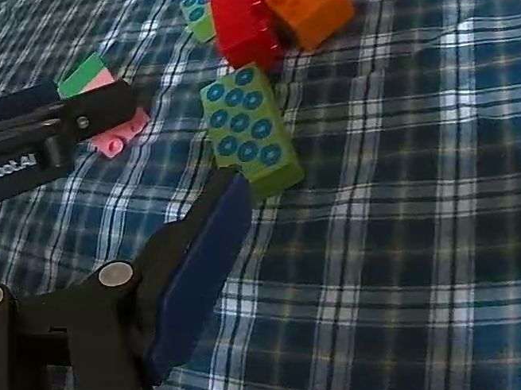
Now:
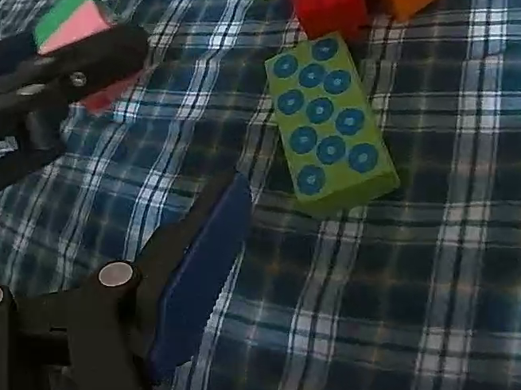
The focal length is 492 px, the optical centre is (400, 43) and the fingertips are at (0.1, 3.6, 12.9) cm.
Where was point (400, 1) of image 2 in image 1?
[304, 35]
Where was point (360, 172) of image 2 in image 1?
[268, 166]
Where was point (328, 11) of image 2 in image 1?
[246, 46]
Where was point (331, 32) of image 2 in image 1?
[249, 62]
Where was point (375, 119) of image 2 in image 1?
[285, 128]
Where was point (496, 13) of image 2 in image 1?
[383, 36]
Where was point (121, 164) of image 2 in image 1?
[91, 181]
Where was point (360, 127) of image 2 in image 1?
[269, 132]
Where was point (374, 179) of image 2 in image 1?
[278, 170]
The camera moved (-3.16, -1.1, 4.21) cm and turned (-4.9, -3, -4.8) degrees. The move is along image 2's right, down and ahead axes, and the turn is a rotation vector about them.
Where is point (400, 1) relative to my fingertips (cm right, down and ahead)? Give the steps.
Same point in image 1: (304, 35)
Lens distortion: small
Corrected for the turn = (304, 35) rotated by (4.9, 3, 4.8) degrees = (333, -14)
Disparity in x = 333 - 400 = -67 px
Pixels from centre = 333 - 400 = -67 px
Depth = (focal length × move right - pixels from centre × move ahead) / disparity = (492 × (-3.16) - (-67) × 4.21) / (-67) = (-1554.72 - (-282.07)) / (-67) = -1272.65 / (-67) = 19.0 cm
Right of the camera = (x - centre x) × depth / focal length = (400 - 400) × 19.0 / 492 = 0.0 cm
Down from the camera = (y - centre y) × depth / focal length = (1 - 43) × 19.0 / 492 = -1.6 cm
From the fingertips = (right, down, depth) - fingertips = (0.0, -1.6, 19.0) - (0.1, 3.6, 12.9) = (-0.1, -5.2, 6.1) cm
Between the fingers? no
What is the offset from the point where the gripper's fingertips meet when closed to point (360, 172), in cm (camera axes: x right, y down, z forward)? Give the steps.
Same point in image 1: (268, 166)
Lens distortion: too large to triangulate
Depth ≈ 14.0 cm
Right of the camera = (x - centre x) × depth / focal length = (360 - 400) × 14.0 / 492 = -1.1 cm
Down from the camera = (y - centre y) × depth / focal length = (172 - 43) × 14.0 / 492 = 3.7 cm
From the fingertips = (right, down, depth) - fingertips = (-1.1, 3.7, 14.0) - (0.1, 3.6, 12.9) = (-1.2, 0.1, 1.1) cm
Between the fingers? maybe
